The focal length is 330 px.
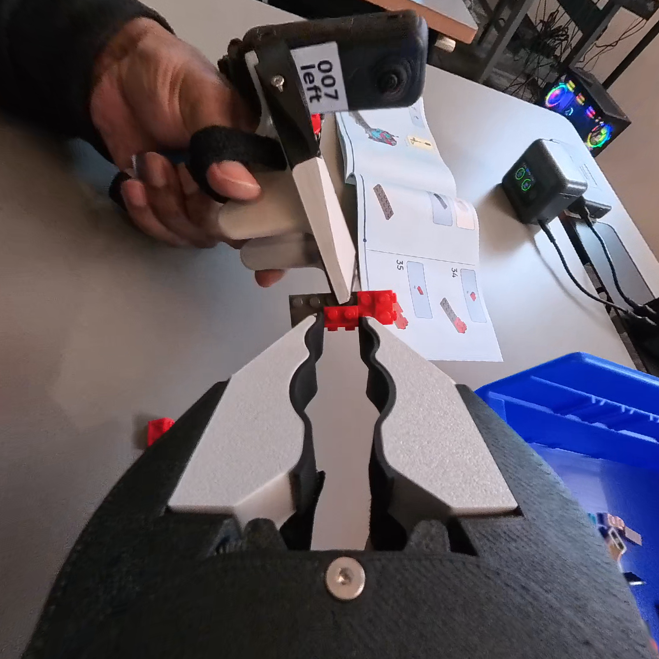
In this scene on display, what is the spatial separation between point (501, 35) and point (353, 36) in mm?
2720

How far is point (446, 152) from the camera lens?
1.377 ft

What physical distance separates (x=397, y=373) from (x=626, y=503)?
292mm

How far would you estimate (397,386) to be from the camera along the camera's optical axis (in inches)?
3.66

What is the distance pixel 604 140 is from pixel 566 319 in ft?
7.839

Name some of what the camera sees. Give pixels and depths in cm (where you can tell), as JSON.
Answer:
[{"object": "charger", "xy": [541, 182], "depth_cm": 37.1}, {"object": "blue bin", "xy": [635, 426], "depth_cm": 20.2}, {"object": "small red brick", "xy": [340, 316], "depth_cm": 15.5}, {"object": "loose red brick", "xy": [158, 428]}, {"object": "open instruction booklet", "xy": [421, 233], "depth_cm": 30.7}]

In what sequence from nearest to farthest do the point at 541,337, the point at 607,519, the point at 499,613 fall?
the point at 499,613
the point at 607,519
the point at 541,337

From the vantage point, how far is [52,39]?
19.6cm

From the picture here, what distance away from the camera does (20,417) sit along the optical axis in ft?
0.555

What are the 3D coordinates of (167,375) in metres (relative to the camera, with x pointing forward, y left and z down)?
(0.198, 0.094, 0.029)

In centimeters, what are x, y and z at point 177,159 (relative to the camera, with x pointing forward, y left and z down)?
(20.0, 8.5, -9.4)

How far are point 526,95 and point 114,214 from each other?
3.094 m

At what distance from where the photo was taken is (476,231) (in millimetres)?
324

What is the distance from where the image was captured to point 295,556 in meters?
0.051

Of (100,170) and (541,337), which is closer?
(100,170)

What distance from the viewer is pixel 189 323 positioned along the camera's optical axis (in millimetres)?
218

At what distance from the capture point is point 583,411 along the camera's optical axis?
0.196 meters

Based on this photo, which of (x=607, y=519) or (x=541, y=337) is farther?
(x=541, y=337)
